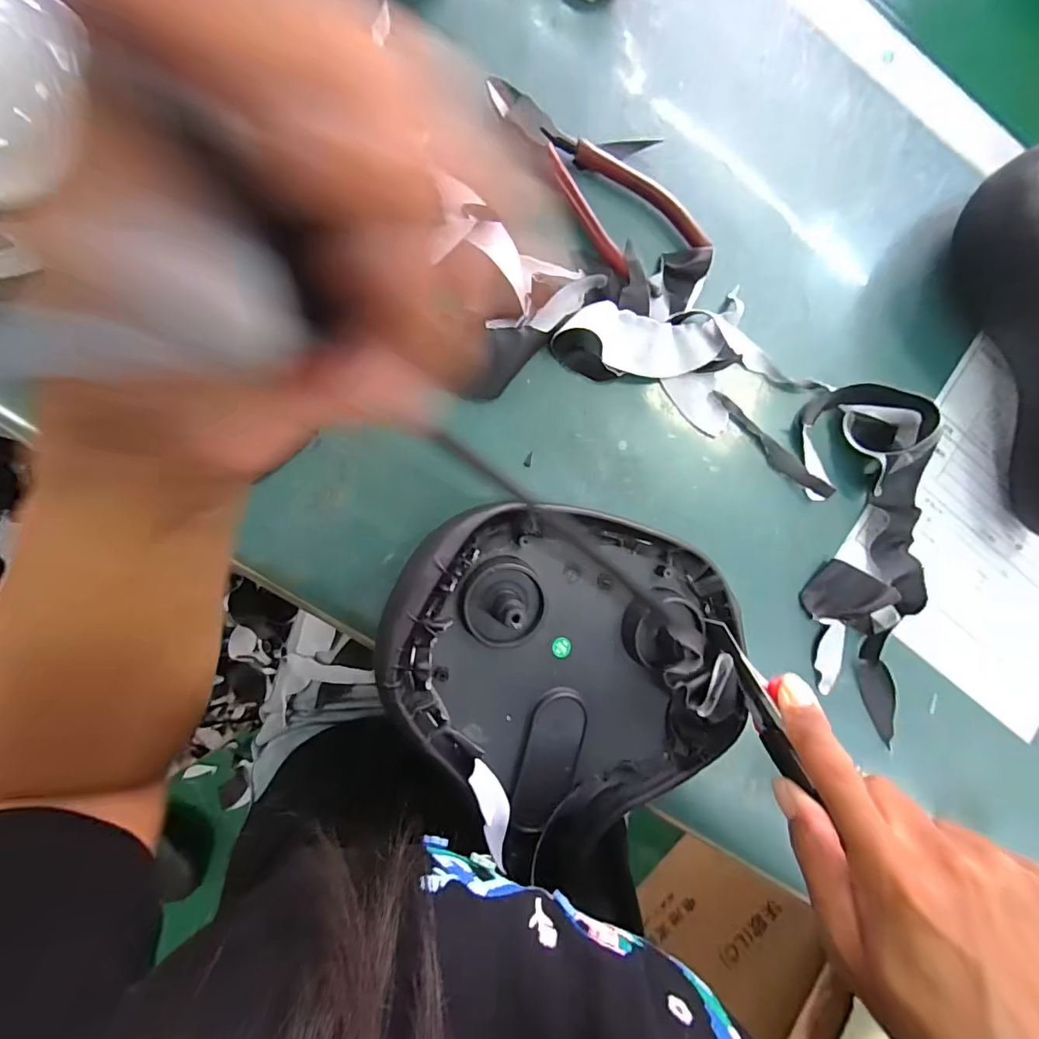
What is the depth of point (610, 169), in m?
0.293
